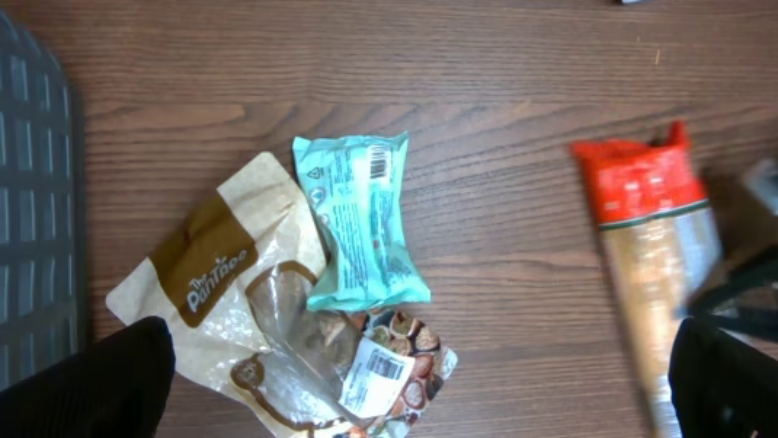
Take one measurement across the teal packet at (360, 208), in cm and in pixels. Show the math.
Real size ≈ 12.3 cm
Endpoints: (353, 137), (370, 307)
Size in the image = √((370 − 353)² + (307 − 137)²) = 171 px
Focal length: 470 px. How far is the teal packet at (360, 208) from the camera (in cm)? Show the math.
Depth = focal length × real size / size in the image = 470 × 12.3 / 171 = 33.8 cm
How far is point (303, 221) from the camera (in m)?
0.325
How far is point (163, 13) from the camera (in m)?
0.347
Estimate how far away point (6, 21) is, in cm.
24.8
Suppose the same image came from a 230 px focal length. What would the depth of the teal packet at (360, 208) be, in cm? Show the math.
Depth = focal length × real size / size in the image = 230 × 12.3 / 171 = 16.5 cm
